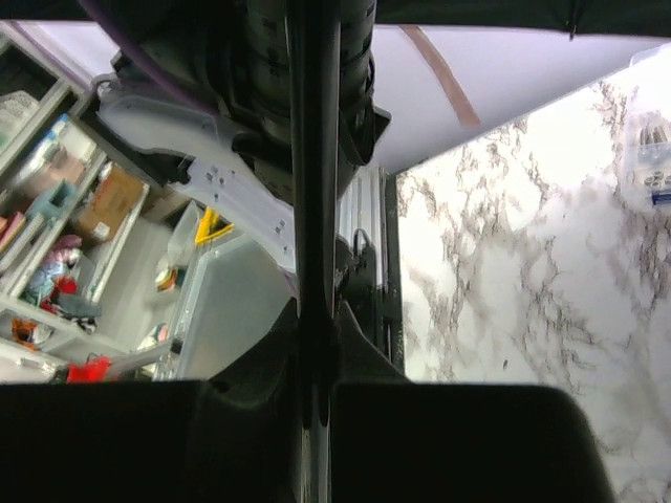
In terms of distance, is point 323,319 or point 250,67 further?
point 250,67

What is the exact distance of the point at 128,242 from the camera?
2558mm

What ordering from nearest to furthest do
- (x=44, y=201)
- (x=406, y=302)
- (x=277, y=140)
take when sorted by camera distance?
(x=277, y=140), (x=406, y=302), (x=44, y=201)

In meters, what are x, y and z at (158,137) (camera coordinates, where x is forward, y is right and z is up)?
(0.331, -0.145, 0.094)

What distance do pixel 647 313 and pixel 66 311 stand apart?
2.04 metres

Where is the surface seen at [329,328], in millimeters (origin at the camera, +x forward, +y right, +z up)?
(111, -2, -20)

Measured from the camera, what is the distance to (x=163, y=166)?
42.1 centimetres

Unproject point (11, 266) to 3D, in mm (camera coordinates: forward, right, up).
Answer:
(1716, -1381, -55)

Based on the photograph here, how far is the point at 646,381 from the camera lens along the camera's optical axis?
0.39 m

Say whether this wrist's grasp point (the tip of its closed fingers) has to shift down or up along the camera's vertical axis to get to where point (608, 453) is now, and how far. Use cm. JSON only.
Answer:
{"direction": "down", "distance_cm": 16.4}

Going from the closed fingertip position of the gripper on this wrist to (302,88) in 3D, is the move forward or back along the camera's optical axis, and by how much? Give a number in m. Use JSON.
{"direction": "back", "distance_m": 0.071}

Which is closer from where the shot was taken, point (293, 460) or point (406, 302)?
point (293, 460)

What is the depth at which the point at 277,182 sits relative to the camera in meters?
0.25

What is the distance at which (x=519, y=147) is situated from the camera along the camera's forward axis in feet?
2.07

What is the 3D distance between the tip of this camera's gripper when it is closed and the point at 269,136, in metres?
0.12

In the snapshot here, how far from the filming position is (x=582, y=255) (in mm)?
486

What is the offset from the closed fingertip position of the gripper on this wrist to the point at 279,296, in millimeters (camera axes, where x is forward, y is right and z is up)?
(640, -107, -61)

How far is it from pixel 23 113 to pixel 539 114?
236.4 centimetres

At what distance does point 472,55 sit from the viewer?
2.068 feet

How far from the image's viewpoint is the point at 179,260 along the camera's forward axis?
2.39 meters

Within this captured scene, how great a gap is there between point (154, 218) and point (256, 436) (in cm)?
297.6

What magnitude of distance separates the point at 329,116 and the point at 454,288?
1.703 ft

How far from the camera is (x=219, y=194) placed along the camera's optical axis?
0.47 metres

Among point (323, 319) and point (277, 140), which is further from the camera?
point (277, 140)

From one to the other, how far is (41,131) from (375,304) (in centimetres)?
218.5

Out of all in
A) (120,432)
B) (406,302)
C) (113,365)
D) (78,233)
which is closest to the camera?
(120,432)

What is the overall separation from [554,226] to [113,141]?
512mm
